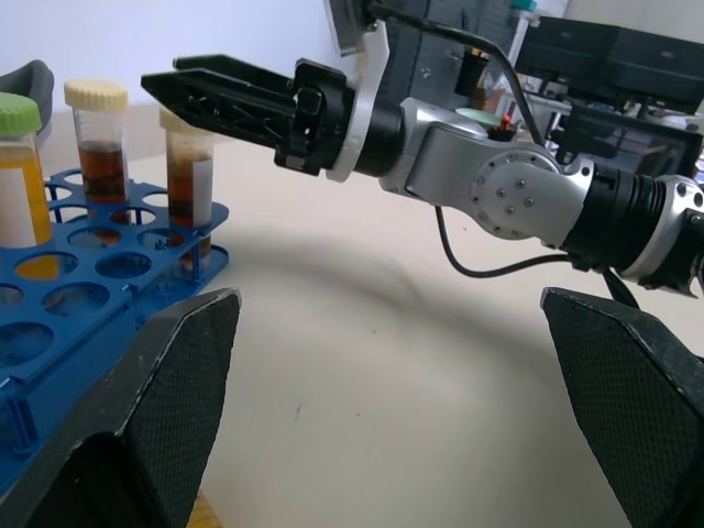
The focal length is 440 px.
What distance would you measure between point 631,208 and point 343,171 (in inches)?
6.49

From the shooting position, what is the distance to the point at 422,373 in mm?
263

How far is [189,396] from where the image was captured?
0.239ft

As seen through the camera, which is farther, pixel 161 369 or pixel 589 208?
pixel 589 208

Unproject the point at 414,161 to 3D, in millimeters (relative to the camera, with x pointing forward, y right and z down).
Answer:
(267, 38, -64)

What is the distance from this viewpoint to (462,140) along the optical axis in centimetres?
25.2

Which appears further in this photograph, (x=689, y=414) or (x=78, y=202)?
(x=78, y=202)

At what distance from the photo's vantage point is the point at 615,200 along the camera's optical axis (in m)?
0.243

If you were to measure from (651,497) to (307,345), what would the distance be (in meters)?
0.215

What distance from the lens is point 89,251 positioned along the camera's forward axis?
9.50 inches

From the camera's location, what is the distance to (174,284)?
0.275 metres

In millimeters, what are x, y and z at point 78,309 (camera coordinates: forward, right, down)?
(206, -131, 22)

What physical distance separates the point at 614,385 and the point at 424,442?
0.526 ft

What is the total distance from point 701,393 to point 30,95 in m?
0.564

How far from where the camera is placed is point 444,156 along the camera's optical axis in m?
0.258

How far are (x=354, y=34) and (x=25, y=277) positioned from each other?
0.692 feet

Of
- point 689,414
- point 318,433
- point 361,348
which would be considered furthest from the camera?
point 361,348

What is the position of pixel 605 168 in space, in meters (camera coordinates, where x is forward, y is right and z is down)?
(0.249, 0.147, -0.055)

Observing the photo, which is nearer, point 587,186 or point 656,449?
point 656,449

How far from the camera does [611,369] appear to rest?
75 millimetres

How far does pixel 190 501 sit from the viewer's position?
0.236 feet

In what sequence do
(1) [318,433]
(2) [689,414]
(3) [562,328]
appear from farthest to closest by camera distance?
(1) [318,433] > (3) [562,328] > (2) [689,414]

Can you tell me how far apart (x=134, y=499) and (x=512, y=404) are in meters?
0.235
